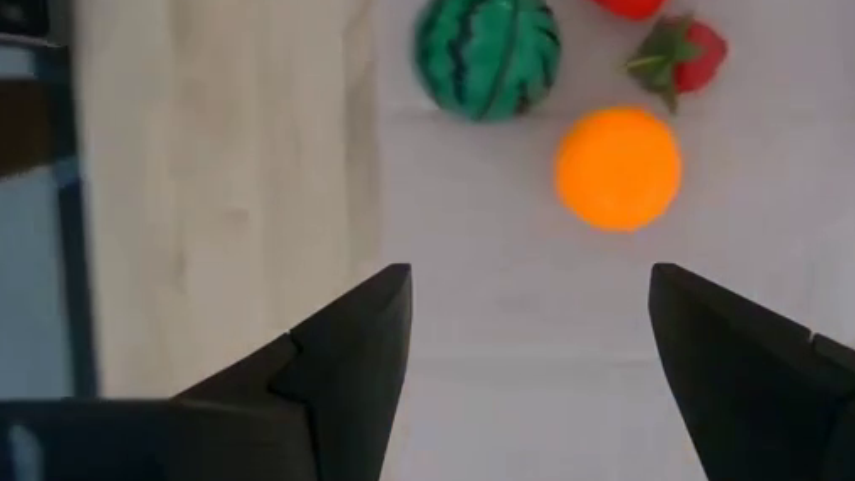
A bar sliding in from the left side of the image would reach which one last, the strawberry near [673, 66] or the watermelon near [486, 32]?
the strawberry
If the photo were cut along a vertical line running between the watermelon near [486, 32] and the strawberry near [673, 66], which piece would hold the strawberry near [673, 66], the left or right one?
right
